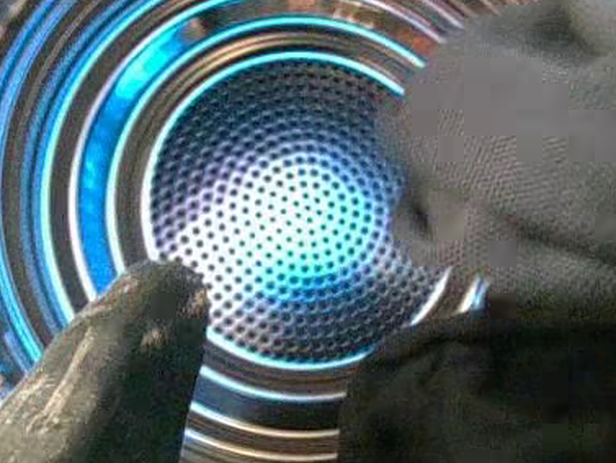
(1) Next, the distance between the surface at [517, 159] and the surface at [134, 231]. Answer in a sentence.
Solution: The distance of the surface at [517, 159] from the surface at [134, 231] is about 58.8 centimetres.
(2) Estimate depth: the surface at [249, 205]. Tell me briefly.
Solution: The surface at [249, 205] sits 66.4 centimetres from the camera.
(3) Estimate the camera's range to the surface at [270, 82]. Tell me briefly.
Solution: The surface at [270, 82] is at a depth of 67.1 centimetres.
(4) In terms of depth, which comes first from the camera: the surface at [291, 190] or the surface at [517, 159]? Answer in a sentence.
Solution: Looking at the surface at [291, 190] and the surface at [517, 159], what sits nearer the lens is the surface at [517, 159].
(5) Measure how far the surface at [291, 190] and the surface at [249, 205] are from each other. Answer in a sentence.
Solution: distance from the surface at [291, 190] to the surface at [249, 205] is roughly 4.4 centimetres
(6) Depth of the surface at [80, 159] from the viewer? Answer in a sentence.
Solution: The surface at [80, 159] appears at a camera distance of 62.8 centimetres.
(7) Work out how far the surface at [124, 58] is from the camera's viewpoint. Answer in a sentence.
Solution: Judging by eye, the surface at [124, 58] is 64.0 centimetres from the camera.
